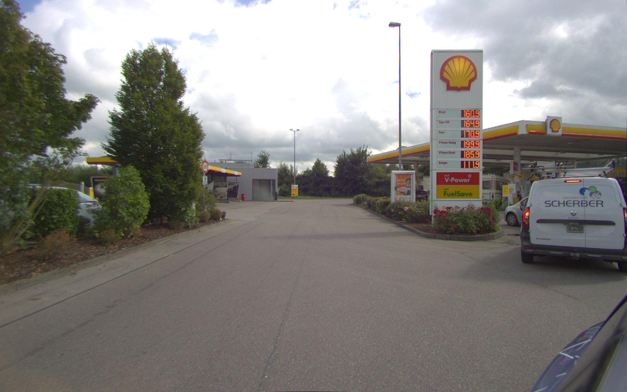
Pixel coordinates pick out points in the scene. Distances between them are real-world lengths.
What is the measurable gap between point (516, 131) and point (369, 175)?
43122 millimetres

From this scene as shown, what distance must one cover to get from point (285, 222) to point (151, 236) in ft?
22.8

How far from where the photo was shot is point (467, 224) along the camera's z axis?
1099 centimetres

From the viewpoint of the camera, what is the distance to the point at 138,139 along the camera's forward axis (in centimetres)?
979

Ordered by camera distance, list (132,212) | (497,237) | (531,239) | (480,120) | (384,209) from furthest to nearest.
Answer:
(384,209) > (480,120) > (497,237) > (132,212) > (531,239)

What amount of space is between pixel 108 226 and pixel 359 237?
7.05 meters

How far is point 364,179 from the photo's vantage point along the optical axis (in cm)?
6405

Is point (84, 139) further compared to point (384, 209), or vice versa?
point (384, 209)

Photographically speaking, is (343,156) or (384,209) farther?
(343,156)

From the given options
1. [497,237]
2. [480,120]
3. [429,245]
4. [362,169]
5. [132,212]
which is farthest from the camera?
[362,169]

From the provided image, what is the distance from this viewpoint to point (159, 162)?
10406 millimetres

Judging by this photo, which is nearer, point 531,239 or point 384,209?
point 531,239

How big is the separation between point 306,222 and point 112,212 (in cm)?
884

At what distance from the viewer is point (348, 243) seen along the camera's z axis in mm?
9258

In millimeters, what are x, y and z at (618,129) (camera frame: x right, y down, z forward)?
(21181, -4165, 22227)

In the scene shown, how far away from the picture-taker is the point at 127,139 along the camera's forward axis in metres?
9.67

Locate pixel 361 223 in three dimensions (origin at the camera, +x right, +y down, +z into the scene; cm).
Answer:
(252, 143, 1552)

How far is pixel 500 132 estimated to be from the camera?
2206 cm

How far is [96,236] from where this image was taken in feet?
25.3

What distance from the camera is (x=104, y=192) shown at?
793cm

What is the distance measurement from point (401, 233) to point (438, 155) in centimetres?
367

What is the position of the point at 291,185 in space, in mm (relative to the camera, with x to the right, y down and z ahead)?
(-3193, -1218, 59290)

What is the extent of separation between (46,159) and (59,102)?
3971mm
